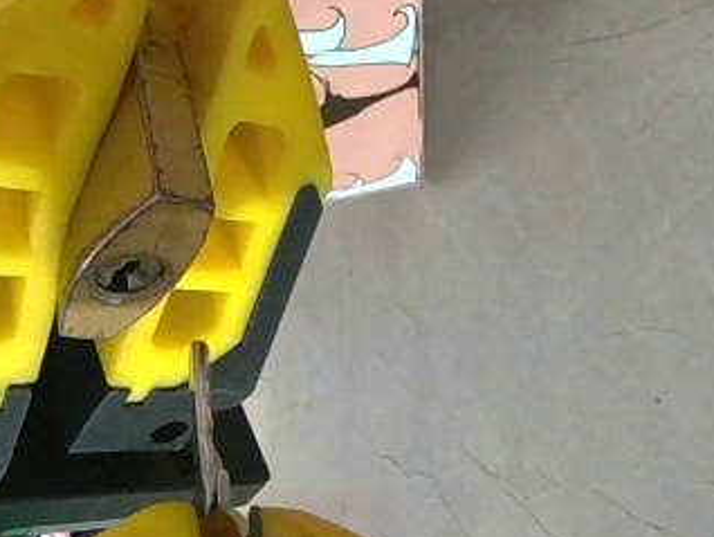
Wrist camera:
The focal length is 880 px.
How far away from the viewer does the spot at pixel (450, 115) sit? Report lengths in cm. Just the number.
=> 23.3
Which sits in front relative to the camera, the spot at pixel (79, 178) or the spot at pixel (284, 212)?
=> spot at pixel (79, 178)
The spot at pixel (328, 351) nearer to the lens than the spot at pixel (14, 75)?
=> No
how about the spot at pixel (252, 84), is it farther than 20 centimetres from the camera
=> No
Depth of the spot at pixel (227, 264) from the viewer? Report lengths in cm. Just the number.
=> 11.9
